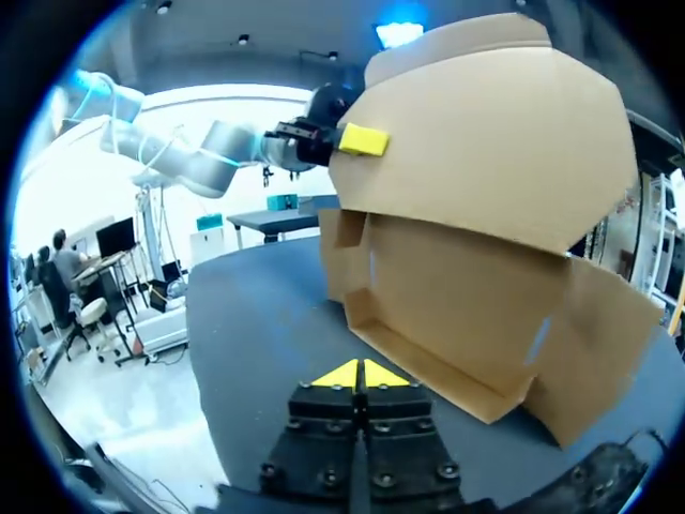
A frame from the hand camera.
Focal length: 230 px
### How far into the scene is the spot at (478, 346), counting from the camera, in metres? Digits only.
0.169

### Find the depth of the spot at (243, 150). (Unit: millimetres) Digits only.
320

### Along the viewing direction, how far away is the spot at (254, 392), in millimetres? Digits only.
170

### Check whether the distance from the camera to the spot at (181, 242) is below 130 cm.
no

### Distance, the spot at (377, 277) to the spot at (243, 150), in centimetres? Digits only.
32.9

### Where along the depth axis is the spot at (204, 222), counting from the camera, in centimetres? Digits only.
212.6

